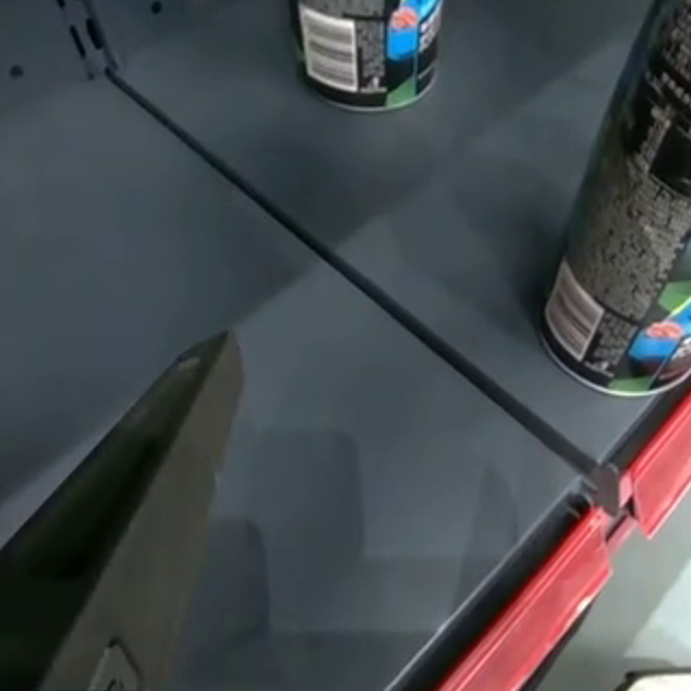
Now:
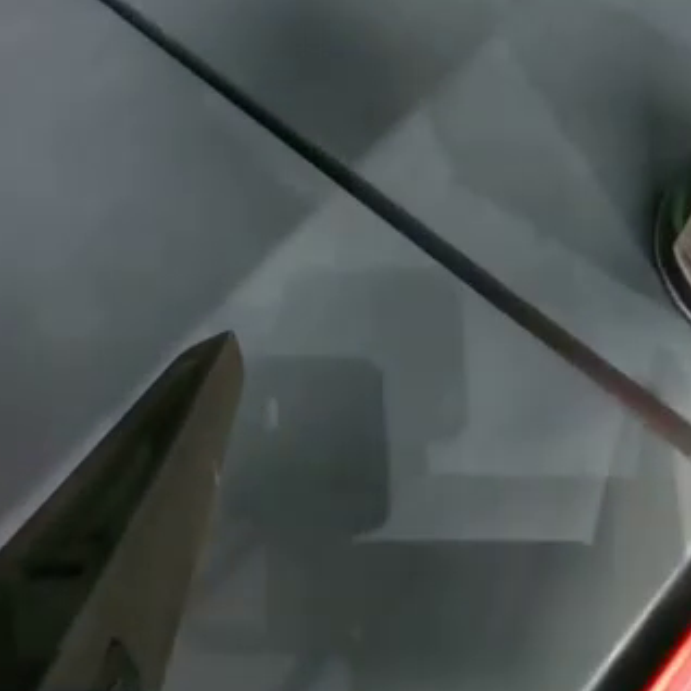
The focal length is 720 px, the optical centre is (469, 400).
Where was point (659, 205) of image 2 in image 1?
[540, 288]
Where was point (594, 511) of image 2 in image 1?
[482, 478]
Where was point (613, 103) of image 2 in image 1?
[514, 222]
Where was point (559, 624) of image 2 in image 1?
[452, 550]
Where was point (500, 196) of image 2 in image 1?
[433, 274]
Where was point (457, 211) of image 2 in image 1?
[402, 282]
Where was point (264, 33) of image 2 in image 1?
[277, 158]
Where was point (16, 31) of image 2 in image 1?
[101, 141]
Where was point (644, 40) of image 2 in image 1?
[537, 185]
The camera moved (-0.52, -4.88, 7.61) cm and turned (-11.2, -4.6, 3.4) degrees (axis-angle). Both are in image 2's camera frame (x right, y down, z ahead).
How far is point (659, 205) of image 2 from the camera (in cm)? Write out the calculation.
Same point in image 1: (540, 288)
Lens distortion: small
Corrected for the turn = (540, 288) rotated by (11.2, 4.6, -3.4) degrees = (593, 129)
Disparity in y = 129 - 205 = -76 px
Pixels from centre = 129 - 400 = -271 px
Depth = (focal length · move down - pixels from centre · move ahead) / disparity = (720 · (-4.88) - (-271) · 7.61) / (-76) = (-3513.6 - (-2062.31)) / (-76) = -1451.29 / (-76) = 19.1 cm
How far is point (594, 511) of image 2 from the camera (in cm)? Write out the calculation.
Same point in image 1: (482, 478)
Lens distortion: small
Corrected for the turn = (482, 478) rotated by (11.2, 4.6, -3.4) degrees = (541, 334)
Disparity in y = 334 - 511 = -177 px
Pixels from centre = 334 - 400 = -66 px
Depth = (focal length · move down - pixels from centre · move ahead) / disparity = (720 · (-4.88) - (-66) · 7.61) / (-177) = (-3513.6 - (-502.26)) / (-177) = -3011.34 / (-177) = 17.0 cm
